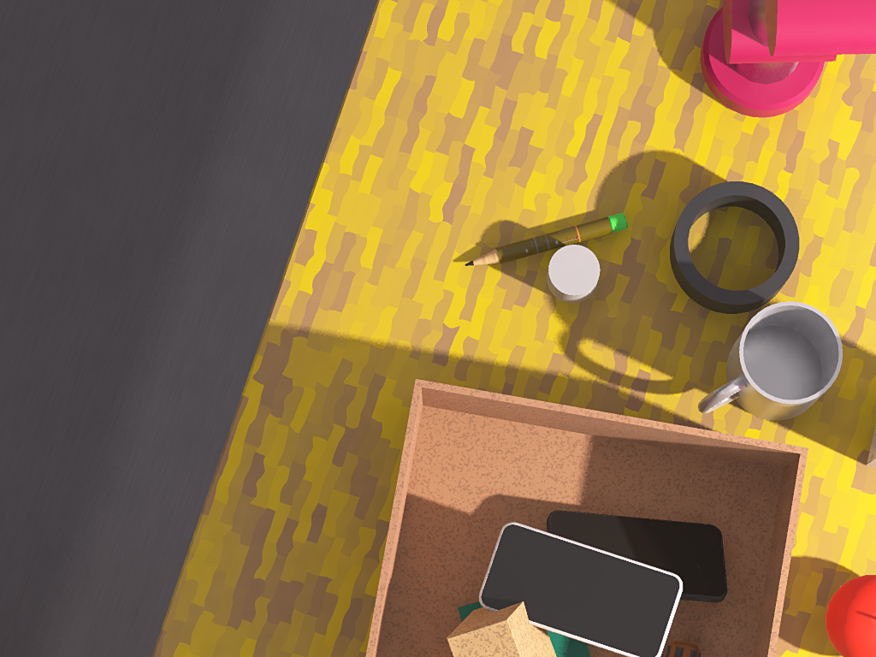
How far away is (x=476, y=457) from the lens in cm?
242.6

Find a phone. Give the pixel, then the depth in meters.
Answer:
[582,591], 2.336 meters

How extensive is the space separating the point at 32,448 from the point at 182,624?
82.6 cm

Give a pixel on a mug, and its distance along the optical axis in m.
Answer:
(780,363), 2.435 m

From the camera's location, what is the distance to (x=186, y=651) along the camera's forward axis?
7.899ft

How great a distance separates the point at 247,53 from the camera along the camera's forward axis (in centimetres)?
325.9

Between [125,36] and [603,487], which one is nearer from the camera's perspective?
[603,487]

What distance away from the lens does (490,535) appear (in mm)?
2417

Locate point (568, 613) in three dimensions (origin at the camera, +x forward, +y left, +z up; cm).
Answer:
(233.4, -9.9, -21.7)

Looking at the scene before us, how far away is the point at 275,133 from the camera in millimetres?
3246

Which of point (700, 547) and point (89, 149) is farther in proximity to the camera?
point (89, 149)

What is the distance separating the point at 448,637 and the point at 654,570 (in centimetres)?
16.8

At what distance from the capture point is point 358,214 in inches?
96.73

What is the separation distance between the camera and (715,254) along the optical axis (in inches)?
96.52

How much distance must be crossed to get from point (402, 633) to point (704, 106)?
1.596 ft

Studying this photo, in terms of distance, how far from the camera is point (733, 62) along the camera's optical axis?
2.32 metres

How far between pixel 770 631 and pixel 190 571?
1.510ft

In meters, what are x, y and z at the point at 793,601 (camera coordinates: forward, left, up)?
(2.412, -0.279, -0.215)
